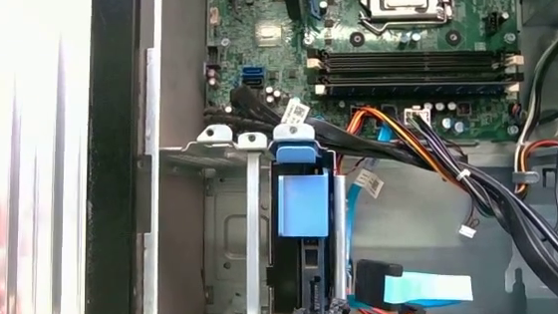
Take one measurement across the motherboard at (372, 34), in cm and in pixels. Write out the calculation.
Actual size: about 24.1 cm
Endpoints: (208, 34), (517, 34)
Size in the image = 517 - 208 = 309 px
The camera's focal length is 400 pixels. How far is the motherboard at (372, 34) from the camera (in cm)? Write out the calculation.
Depth = focal length * actual size / size in the image = 400 * 24.1 / 309 = 31.2 cm
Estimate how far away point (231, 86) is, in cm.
31.1
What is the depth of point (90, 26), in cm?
15.8
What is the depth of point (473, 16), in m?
0.31
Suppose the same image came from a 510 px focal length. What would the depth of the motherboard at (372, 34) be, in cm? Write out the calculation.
Depth = focal length * actual size / size in the image = 510 * 24.1 / 309 = 39.8 cm
